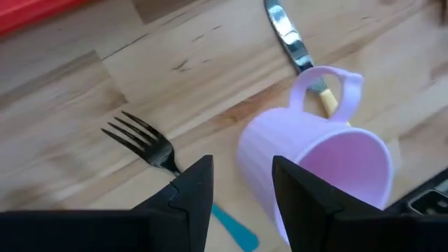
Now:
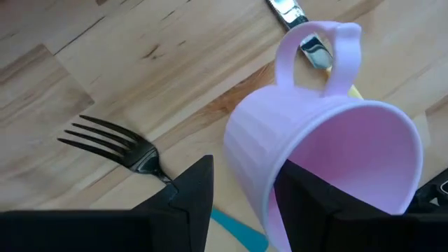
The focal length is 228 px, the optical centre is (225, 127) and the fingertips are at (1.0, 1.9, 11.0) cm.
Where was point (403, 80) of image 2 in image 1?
[381, 109]
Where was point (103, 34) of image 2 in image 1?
[144, 48]
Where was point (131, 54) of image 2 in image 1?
[164, 66]
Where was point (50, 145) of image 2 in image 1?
[84, 135]
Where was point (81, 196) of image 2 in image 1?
[103, 182]
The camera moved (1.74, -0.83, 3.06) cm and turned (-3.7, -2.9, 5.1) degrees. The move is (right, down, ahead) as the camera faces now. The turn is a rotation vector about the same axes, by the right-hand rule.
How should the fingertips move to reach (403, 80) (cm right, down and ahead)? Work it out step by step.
In image 1: (381, 109)
Lens distortion: small
Corrected for the turn = (381, 109) rotated by (3.7, 2.9, -5.1) degrees = (397, 78)
Parallax in x = 397 - 403 = -6 px, too small to triangulate
Depth: about 21.0 cm
Right of the camera: about 16.7 cm
Down from the camera: about -4.5 cm
From the fingertips = (right, down, depth) - fingertips = (16.7, -4.5, 21.0) - (1.0, 1.9, 11.0) = (15.7, -6.4, 10.0) cm
Would the fingertips close on that exact spot? no
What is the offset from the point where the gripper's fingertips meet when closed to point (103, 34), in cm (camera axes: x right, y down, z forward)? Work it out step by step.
In image 1: (144, 48)
Lens distortion: small
Corrected for the turn = (144, 48) rotated by (3.7, 2.9, -5.1) degrees = (148, 40)
Parallax in x = 148 - 103 = 45 px
Pixels from centre = 148 - 225 = -77 px
Depth = (focal length * move right - pixels from centre * move ahead) / parallax = (228 * 1.74 - (-77) * 3.06) / 45 = (396.72 - (-235.62)) / 45 = 632.34 / 45 = 14.1 cm
Right of the camera = (x - centre x) * depth / focal length = (103 - 225) * 14.1 / 228 = -7.5 cm
Down from the camera = (y - centre y) * depth / focal length = (34 - 127) * 14.1 / 228 = -5.8 cm
From the fingertips = (right, down, depth) - fingertips = (-7.5, -5.8, 14.1) - (1.0, 1.9, 11.0) = (-8.5, -7.7, 3.1) cm
Would the fingertips close on that exact spot? no
